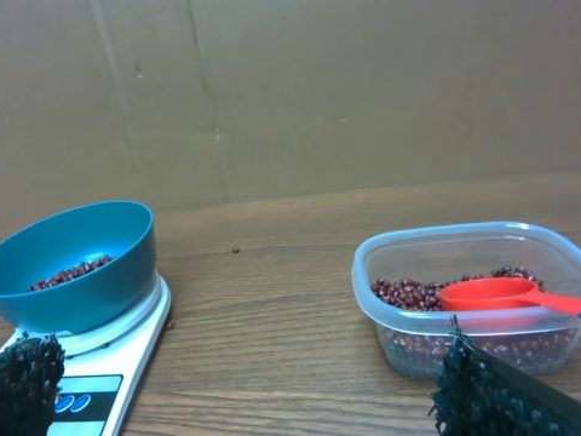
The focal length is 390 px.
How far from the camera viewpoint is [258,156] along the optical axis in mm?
614

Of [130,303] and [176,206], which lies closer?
[130,303]

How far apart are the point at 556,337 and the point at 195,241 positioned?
41.1 centimetres

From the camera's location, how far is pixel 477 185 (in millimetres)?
581

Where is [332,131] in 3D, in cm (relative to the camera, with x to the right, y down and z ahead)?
(6.0, -12.9, 59.1)

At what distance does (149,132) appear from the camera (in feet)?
1.990

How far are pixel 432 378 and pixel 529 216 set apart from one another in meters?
0.292

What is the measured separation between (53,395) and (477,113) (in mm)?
606

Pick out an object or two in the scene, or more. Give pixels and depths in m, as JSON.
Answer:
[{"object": "bowl", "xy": [67, 269], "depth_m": 0.417}]

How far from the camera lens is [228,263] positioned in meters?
0.480

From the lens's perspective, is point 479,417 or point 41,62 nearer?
point 479,417

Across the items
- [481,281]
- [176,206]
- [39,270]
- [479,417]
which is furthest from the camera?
[176,206]

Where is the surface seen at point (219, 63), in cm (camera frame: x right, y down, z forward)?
(-10.3, -22.3, 55.8)

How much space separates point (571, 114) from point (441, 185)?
18.8cm

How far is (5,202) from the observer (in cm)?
67.8

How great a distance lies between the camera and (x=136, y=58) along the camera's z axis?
56.0 cm

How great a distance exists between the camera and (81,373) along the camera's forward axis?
0.313m

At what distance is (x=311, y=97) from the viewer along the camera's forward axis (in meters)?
0.572
